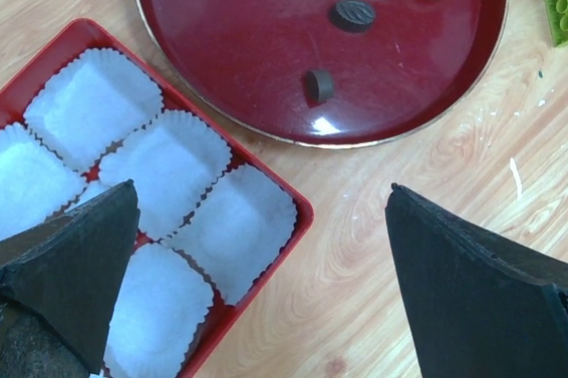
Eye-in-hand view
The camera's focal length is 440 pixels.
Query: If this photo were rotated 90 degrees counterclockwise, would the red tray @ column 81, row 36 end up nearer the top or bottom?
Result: bottom
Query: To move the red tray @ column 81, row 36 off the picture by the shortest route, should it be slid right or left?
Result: left
